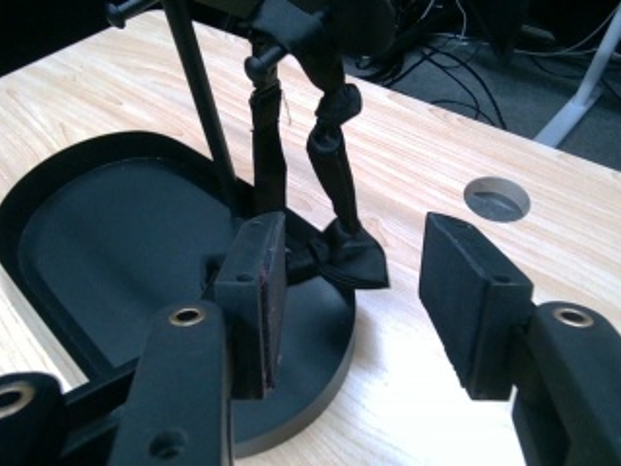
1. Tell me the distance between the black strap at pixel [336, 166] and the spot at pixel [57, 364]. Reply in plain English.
The 3D distance between the black strap at pixel [336, 166] and the spot at pixel [57, 364] comes to 21.7cm.
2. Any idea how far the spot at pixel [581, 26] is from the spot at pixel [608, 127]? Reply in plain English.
The real-world distance between the spot at pixel [581, 26] and the spot at pixel [608, 127] is approximately 44.1cm.
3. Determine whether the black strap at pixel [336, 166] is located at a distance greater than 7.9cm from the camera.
yes
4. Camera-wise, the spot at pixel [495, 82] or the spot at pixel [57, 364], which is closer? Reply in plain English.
From the camera's viewpoint, the closer of the spot at pixel [495, 82] and the spot at pixel [57, 364] is the spot at pixel [57, 364].
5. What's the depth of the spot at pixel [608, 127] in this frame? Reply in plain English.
The estimated depth of the spot at pixel [608, 127] from the camera is 136.2cm.
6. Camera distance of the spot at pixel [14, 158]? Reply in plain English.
Seen from the camera, the spot at pixel [14, 158] lies at a depth of 40.0cm.
